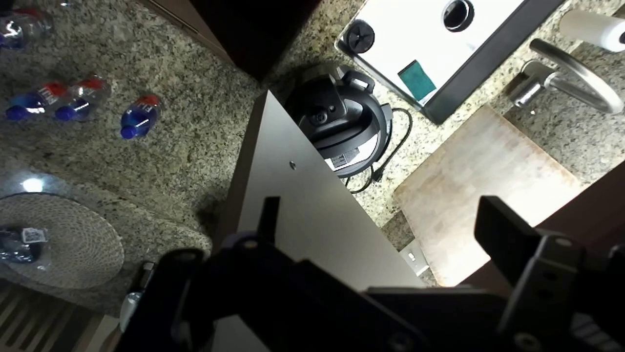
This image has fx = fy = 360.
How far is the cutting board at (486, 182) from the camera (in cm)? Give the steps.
Actual size ≈ 37.6 cm
Opposite edges: (415, 236), (537, 145)
Size in the image = sqrt((537 - 415)^2 + (236 - 145)^2) = 152 px
Depth = focal length * actual size / size in the image = 360 * 37.6 / 152 = 89.1 cm
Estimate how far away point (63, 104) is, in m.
0.871
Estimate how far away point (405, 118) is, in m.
1.029
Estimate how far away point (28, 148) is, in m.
0.964
